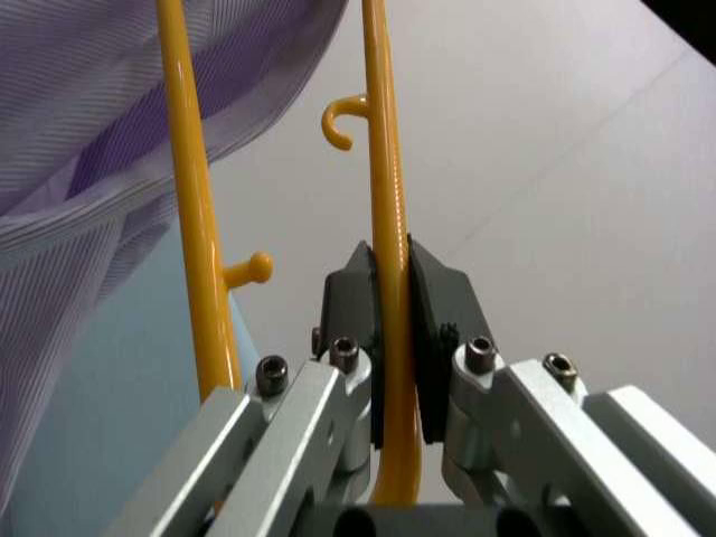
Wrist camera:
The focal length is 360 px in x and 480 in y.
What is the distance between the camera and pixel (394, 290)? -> About 0.118m from the camera.
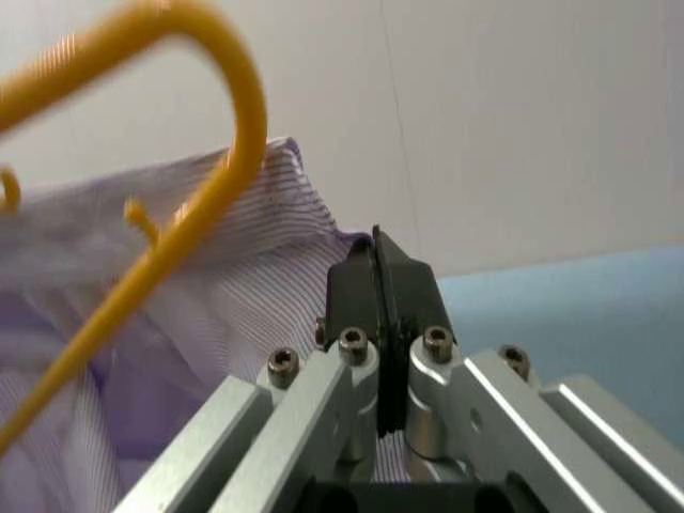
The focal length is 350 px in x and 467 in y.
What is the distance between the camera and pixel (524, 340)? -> About 0.525m from the camera.
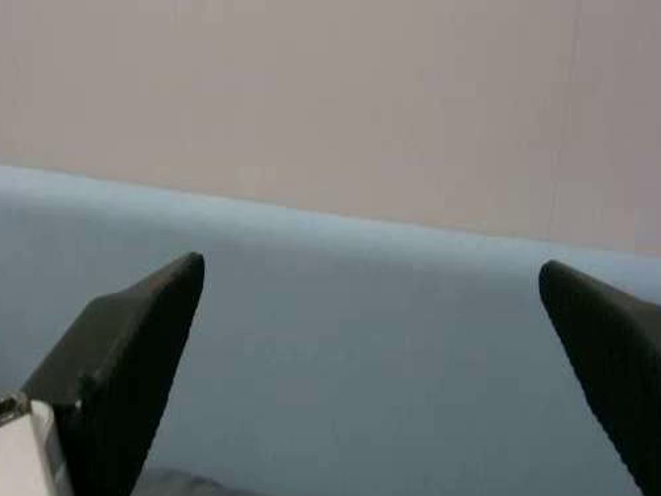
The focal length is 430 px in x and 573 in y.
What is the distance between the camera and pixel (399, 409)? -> About 0.685m from the camera.
